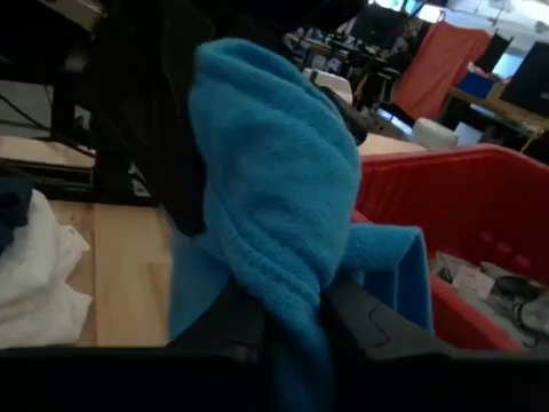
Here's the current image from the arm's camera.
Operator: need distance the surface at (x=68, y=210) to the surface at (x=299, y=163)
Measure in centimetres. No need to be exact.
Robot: Somewhere around 52 centimetres.
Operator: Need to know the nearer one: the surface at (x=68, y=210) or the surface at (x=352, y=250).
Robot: The surface at (x=352, y=250) sits closer.
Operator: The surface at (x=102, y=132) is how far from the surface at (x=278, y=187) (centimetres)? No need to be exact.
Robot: About 50 centimetres, straight-line.
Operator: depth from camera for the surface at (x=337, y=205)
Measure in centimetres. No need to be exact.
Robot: Maybe 9 centimetres.
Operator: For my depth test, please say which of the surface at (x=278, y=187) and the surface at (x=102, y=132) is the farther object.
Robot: I'd go with the surface at (x=102, y=132).
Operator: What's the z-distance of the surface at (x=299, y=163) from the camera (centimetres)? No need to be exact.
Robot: 9 centimetres.
